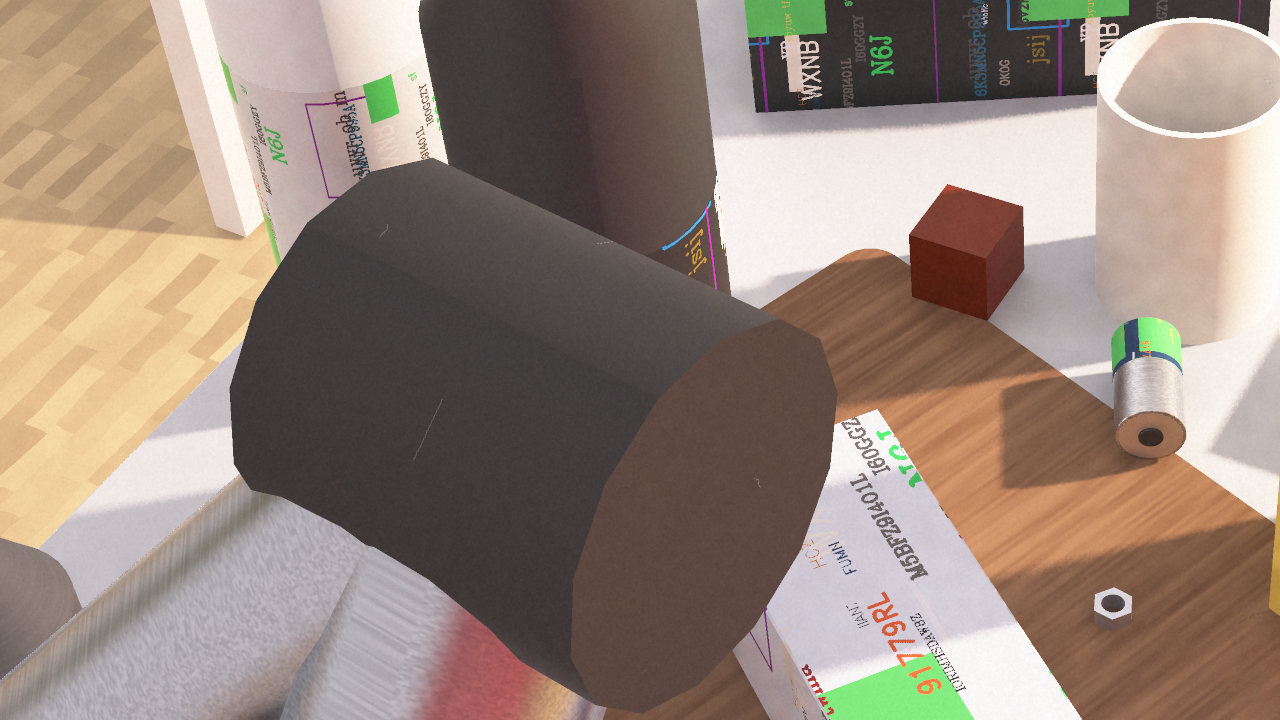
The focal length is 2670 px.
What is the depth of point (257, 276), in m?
2.11
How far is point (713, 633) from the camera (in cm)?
63.9
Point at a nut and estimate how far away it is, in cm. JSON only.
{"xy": [1116, 601], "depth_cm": 93.8}
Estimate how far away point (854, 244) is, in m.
1.09
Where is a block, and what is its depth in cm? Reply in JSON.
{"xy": [967, 251], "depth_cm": 103.3}
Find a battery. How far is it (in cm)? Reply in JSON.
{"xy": [1148, 388], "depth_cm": 97.9}
